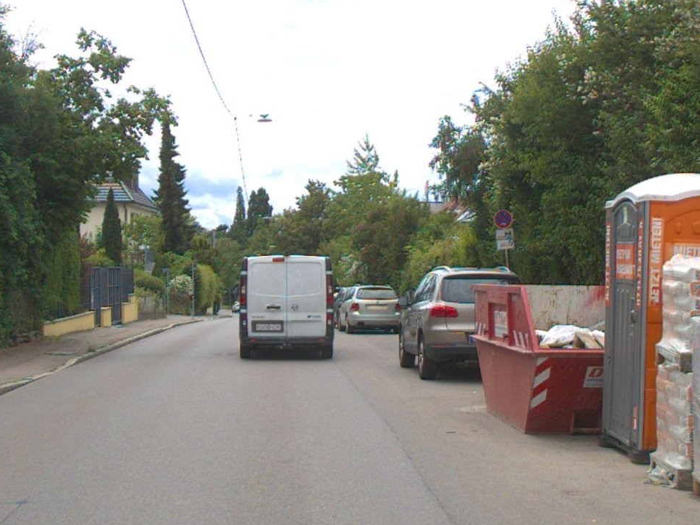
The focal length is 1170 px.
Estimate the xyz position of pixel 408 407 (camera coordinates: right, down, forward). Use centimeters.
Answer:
(69, 164, 1396)

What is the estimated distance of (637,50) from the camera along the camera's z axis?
19.1m

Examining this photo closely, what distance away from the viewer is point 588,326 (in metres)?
14.5

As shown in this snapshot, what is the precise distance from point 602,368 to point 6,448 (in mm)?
5621

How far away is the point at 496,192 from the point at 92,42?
10.6m

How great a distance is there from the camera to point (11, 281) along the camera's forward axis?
80.8 ft

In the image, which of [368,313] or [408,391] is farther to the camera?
[368,313]

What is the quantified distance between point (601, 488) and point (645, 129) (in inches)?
427

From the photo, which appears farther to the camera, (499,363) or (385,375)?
(385,375)

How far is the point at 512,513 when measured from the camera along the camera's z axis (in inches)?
304

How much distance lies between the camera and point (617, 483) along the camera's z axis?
29.1 ft

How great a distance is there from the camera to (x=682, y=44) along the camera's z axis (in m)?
16.5

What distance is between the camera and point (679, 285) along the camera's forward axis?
920 cm

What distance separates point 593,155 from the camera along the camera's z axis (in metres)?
22.7

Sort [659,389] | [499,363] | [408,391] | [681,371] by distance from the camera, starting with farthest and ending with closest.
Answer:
[408,391] → [499,363] → [659,389] → [681,371]

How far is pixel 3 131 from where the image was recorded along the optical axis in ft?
78.6

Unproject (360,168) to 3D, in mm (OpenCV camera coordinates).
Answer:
(692, -5770, 75873)

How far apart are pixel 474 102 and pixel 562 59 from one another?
1295cm

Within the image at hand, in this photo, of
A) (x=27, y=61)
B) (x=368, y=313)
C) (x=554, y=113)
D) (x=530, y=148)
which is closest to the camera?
(x=554, y=113)

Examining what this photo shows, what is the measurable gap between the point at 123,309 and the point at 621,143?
29051mm

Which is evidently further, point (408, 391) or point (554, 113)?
point (554, 113)

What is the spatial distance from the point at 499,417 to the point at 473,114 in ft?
66.8

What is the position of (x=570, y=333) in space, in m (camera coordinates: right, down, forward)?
(2.43, 0.74, 12.98)
